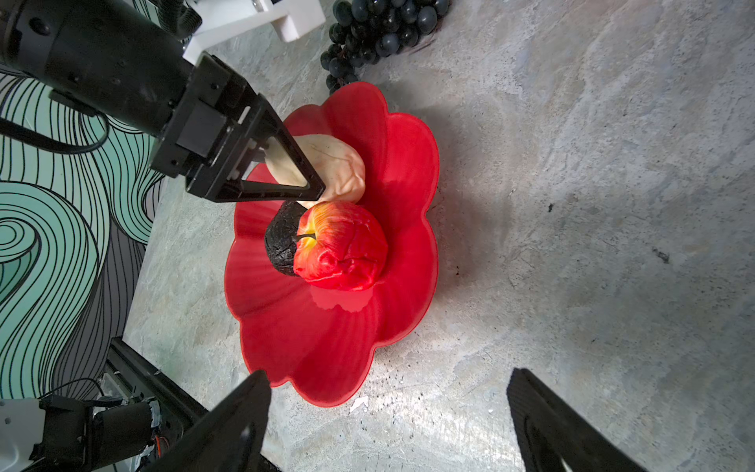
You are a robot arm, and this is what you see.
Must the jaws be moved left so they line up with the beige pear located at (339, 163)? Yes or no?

yes

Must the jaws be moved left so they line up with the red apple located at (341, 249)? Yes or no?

yes

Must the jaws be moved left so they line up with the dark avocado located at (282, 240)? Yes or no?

yes

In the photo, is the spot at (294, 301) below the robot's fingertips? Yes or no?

no

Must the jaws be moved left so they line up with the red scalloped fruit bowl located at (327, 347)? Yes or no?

yes

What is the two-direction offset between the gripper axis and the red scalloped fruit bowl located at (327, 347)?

5.0 cm to the left, 9.4 cm down

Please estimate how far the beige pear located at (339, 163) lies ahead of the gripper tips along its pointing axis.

15.8 cm

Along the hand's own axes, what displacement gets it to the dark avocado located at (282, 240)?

9.8 cm to the left, 2.9 cm down, 15.6 cm forward

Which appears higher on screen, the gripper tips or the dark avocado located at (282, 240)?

the dark avocado located at (282, 240)

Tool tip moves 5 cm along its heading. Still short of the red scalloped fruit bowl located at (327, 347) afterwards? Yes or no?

yes

